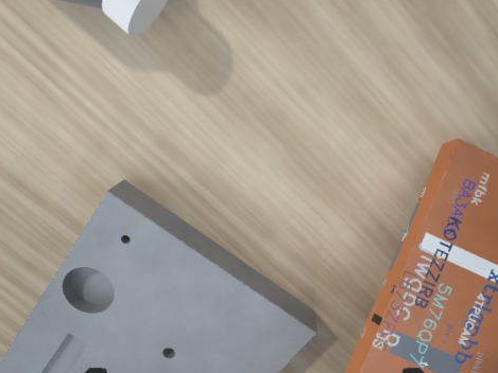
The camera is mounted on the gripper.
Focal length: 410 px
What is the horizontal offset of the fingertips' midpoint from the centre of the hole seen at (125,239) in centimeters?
7 cm
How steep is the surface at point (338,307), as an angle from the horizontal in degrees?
0°
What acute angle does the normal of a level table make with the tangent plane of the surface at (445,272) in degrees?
69°
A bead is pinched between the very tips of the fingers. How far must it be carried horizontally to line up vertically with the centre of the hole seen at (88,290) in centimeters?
10 cm
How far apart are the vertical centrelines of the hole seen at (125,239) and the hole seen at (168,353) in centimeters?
7 cm
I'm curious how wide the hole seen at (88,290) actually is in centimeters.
3 cm
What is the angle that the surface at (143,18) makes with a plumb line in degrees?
0°
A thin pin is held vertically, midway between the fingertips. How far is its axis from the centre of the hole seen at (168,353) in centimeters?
8 cm
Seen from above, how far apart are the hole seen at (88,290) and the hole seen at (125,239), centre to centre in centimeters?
4 cm
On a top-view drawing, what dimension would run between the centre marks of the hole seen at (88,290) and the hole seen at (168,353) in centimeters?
6 cm
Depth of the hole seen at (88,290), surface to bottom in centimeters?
1 cm
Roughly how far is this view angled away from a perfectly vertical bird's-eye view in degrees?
15°
